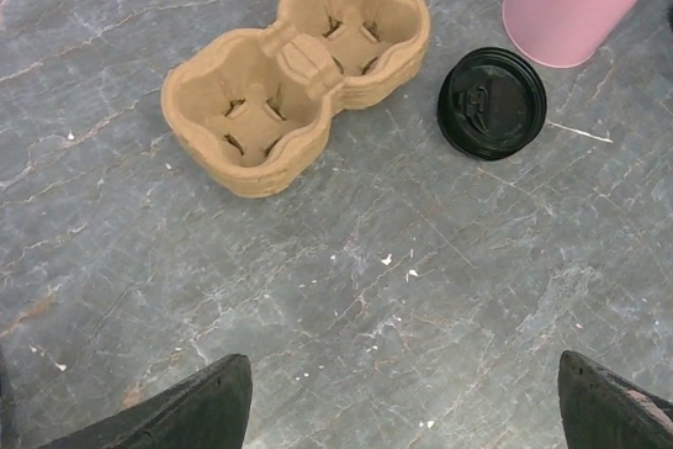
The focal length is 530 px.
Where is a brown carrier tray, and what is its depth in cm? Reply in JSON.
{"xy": [201, 112], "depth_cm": 40.5}
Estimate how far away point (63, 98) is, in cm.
43.5
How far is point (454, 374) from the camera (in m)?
0.458
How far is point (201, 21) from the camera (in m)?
0.466
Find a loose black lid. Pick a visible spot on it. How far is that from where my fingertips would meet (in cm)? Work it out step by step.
Where the fingertips would meet: at (402, 363), depth ≈ 14.9 cm
Loose black lid: at (493, 102), depth ≈ 46.9 cm
Ahead = object depth − fingertip depth = 46.9 − 14.9 = 32.0 cm
Right of the fingertips ≈ 7.6 cm
Down from the fingertips ≈ -18.9 cm
Total distance = √(ahead² + right² + down²) = √(32.0² + 7.6² + (-18.9)²) = 37.9 cm
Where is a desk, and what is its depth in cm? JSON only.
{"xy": [618, 246], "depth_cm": 50.4}
